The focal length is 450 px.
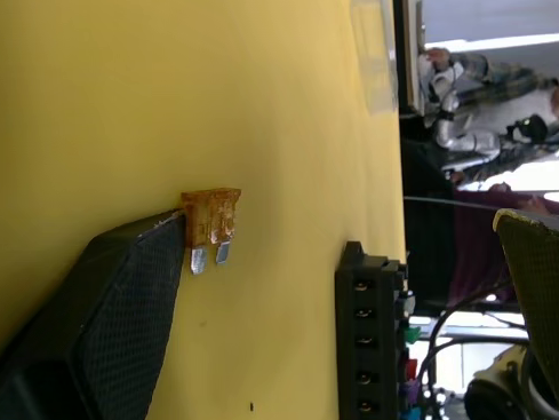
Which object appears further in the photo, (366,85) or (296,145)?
(366,85)

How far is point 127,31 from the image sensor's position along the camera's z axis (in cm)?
8.2

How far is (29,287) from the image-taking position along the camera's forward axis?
0.205 feet

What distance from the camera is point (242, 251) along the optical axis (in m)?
0.122

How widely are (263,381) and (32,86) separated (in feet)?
0.325

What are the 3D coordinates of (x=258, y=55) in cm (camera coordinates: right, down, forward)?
(-0.6, -4.7, 13.5)

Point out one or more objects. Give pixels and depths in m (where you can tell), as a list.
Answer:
- clear cover (372, 40)
- fuse (210, 219): 0.100 m

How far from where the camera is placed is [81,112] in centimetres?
7.2

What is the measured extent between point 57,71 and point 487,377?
43.5 centimetres

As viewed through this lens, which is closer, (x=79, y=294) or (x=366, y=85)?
(x=79, y=294)

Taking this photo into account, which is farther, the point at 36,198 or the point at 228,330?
the point at 228,330

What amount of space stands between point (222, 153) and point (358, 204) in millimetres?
186

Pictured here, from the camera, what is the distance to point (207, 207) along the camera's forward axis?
99 mm

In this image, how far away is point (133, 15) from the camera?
83 mm

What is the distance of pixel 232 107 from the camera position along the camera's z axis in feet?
0.392

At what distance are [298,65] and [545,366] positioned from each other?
5.21 inches

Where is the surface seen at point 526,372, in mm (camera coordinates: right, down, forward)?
(199, 131, 356)

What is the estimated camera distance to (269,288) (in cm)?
13.7
